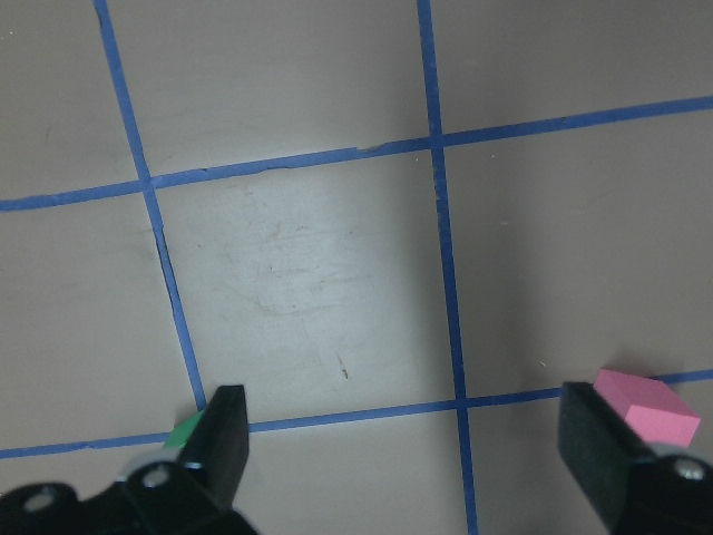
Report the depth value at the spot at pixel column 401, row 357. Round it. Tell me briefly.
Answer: 47 cm.
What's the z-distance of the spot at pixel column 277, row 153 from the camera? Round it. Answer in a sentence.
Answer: That's 42 cm.
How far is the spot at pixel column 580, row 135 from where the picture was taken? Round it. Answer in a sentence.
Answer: The camera is 41 cm from the spot at pixel column 580, row 135.
